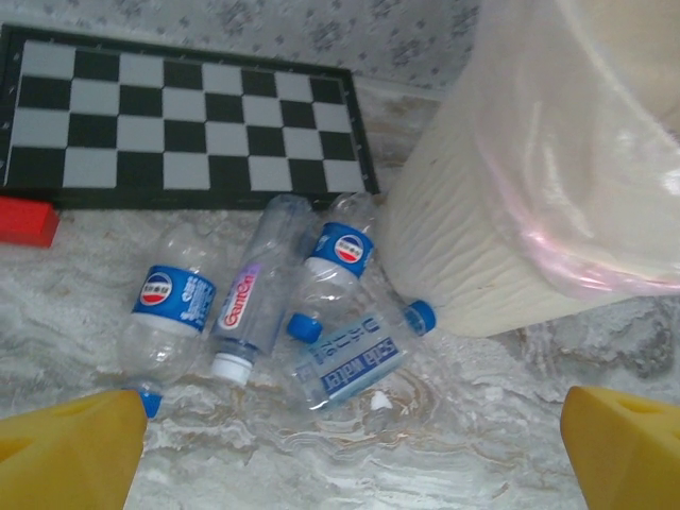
Q1. After mirroring the image top-to-bottom, is the small red block located at x=27, y=221 on the right or left side?
A1. left

Q2. In a horizontally mirrored copy of this shot, the small red block located at x=27, y=221 sits on which side of the Ganten bottle located at x=251, y=303, right or left?
A2. right

Q3. Suppose a sheet of paper hides the photo's right half. Would most of the Pepsi bottle located at x=170, y=308 be hidden?
A3. no

